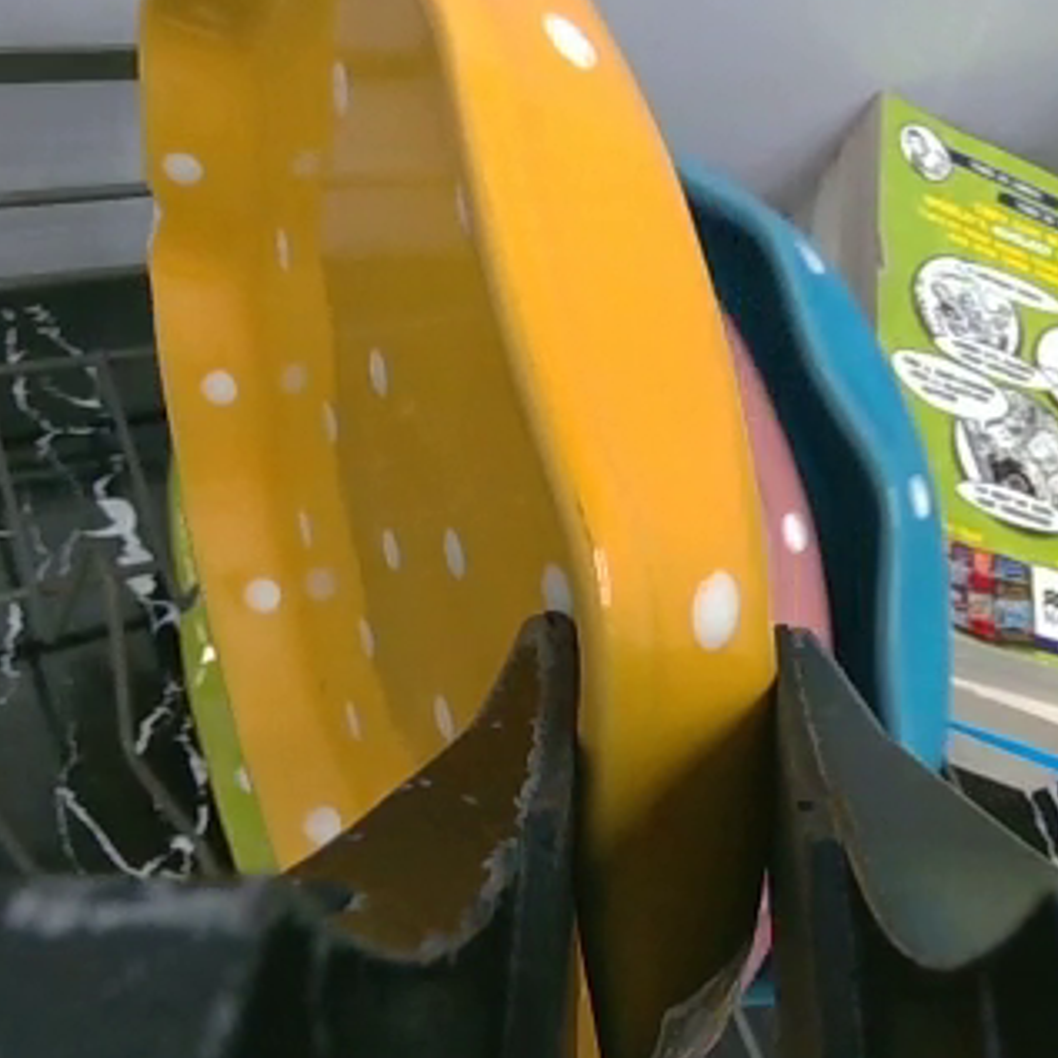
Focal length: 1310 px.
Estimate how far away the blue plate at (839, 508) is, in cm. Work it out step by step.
Real size ≈ 10.2 cm
Edges: (767, 207), (947, 756)
Size in the image = sqrt((947 - 767)^2 + (756 - 207)^2) = 578 px
Distance = focal length * real size / size in the image = 1310 * 10.2 / 578 = 23.1 cm
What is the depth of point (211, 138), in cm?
23.8
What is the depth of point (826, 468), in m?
0.22
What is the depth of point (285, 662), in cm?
24.8
